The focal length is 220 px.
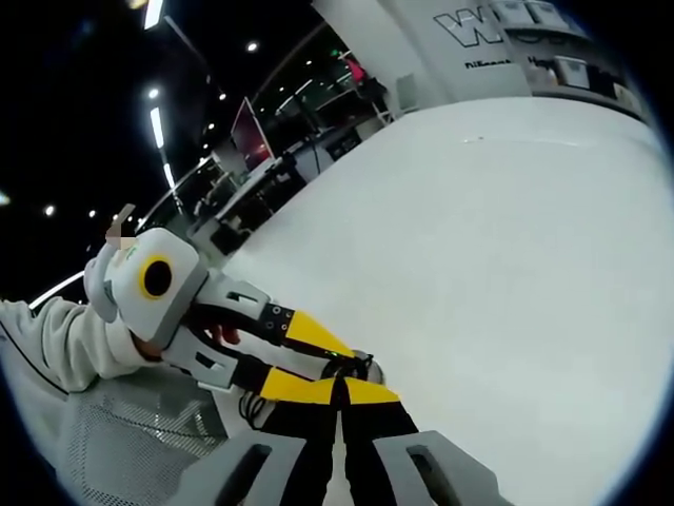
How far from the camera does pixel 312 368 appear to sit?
0.572 ft

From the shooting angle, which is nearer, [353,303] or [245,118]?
[353,303]

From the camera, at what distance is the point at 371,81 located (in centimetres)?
166.6

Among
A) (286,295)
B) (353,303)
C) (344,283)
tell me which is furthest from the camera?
(286,295)

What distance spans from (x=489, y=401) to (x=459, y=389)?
0.84 inches

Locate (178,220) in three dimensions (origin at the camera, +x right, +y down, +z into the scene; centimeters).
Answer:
(-307.8, -90.1, 337.0)

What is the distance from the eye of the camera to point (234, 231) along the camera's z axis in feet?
11.42

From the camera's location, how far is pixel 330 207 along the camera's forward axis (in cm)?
40.8

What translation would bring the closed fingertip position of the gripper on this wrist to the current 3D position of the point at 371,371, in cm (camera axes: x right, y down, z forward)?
(1.6, 0.2, 0.1)

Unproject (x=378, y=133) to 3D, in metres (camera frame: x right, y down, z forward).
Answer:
(0.155, -0.536, 0.761)

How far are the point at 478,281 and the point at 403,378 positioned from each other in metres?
0.09

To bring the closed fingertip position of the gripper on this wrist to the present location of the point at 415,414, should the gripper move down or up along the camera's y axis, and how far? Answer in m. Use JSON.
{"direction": "down", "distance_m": 0.028}

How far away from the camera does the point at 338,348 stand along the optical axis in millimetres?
134

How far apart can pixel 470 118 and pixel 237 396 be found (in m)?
0.77

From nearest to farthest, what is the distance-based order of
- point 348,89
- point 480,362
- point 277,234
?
point 480,362 < point 277,234 < point 348,89

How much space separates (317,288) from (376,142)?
1.967 feet

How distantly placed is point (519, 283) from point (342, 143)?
2.24 metres

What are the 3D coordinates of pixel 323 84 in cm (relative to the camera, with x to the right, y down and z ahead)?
(-22.9, -265.6, 241.4)

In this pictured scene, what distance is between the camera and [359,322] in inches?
7.31

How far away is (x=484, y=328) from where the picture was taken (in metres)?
0.12

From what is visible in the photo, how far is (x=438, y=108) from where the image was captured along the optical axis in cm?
70.9

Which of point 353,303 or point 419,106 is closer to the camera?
point 353,303

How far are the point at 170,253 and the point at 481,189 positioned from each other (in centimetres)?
31.3

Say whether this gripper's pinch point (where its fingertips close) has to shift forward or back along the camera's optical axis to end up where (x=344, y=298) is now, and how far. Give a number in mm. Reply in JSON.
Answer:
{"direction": "forward", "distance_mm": 90}

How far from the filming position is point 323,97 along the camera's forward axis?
100.44 inches

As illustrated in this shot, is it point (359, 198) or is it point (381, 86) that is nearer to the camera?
point (359, 198)

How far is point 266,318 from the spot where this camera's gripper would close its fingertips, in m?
0.06
